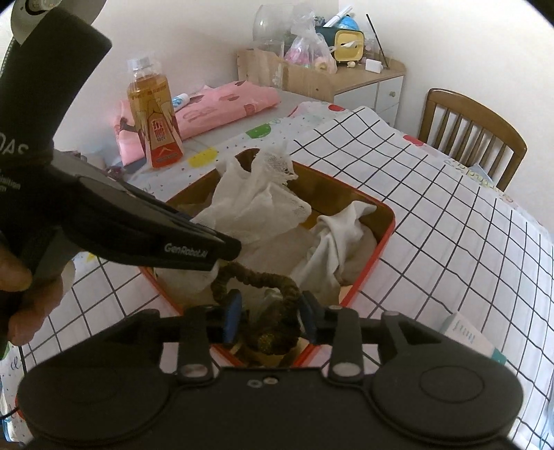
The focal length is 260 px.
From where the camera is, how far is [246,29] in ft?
1.987

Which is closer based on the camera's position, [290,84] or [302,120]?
[302,120]

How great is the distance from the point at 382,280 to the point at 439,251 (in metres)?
0.093

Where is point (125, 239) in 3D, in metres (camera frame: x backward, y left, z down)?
(-0.083, 0.054, 0.001)

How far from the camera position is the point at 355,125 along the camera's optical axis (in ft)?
1.369

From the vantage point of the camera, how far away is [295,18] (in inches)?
18.10

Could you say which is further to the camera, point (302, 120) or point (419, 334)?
point (302, 120)

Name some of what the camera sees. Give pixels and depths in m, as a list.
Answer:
- plain white cloth (332, 238): 0.202 m
- red-rimmed brown box (384, 238): 0.196 m
- dark brown scrunchie (263, 280): 0.150 m

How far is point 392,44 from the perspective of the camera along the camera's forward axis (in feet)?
2.510

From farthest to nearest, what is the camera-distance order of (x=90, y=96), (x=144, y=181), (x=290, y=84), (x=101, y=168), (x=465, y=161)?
(x=465, y=161) → (x=290, y=84) → (x=90, y=96) → (x=101, y=168) → (x=144, y=181)

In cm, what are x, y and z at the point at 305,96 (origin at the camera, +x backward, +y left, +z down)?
(-57.2, -8.1, -34.9)

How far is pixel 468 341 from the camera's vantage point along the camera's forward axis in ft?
0.545

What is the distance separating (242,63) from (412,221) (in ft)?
2.169

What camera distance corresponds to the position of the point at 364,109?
1.418 feet

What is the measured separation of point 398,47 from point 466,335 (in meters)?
1.105

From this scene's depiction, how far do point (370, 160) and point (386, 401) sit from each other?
38.6 cm

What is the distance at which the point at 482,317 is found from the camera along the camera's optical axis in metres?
0.199

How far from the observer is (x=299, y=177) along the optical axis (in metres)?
0.272
